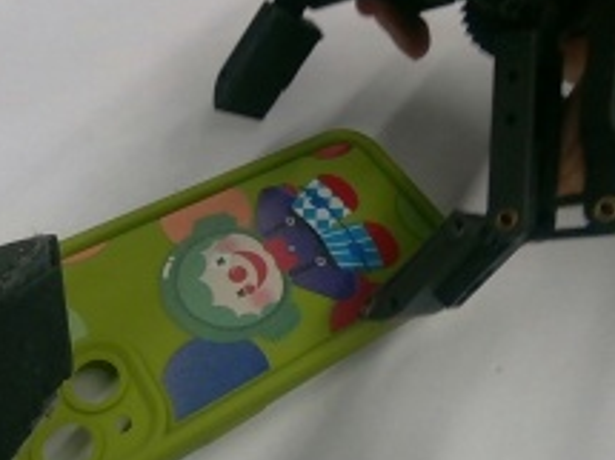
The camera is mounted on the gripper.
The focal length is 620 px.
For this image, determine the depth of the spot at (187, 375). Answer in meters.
0.175 m, roughly.
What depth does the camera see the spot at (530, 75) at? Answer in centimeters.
Close to 14.5 cm.
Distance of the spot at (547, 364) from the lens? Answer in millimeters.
Roughly 203 mm from the viewpoint.
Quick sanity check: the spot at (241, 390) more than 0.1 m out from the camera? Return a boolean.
True
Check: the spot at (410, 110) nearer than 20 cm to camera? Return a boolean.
False
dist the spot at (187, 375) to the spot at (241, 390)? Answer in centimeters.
Just about 1.6 cm.
